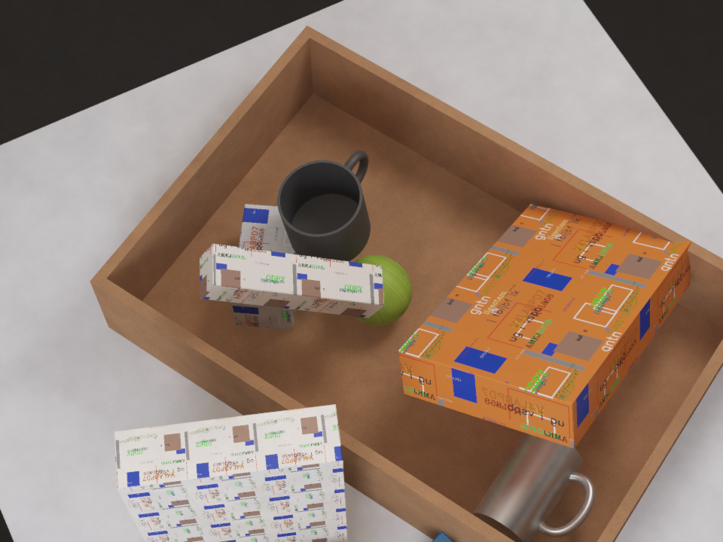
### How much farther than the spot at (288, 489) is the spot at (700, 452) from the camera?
0.25 m

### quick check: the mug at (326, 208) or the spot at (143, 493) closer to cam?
the spot at (143, 493)

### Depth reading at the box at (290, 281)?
1.47 m

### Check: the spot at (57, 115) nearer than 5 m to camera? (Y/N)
Y

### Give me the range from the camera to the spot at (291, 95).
1.70 m

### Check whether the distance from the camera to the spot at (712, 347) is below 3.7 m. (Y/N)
Y

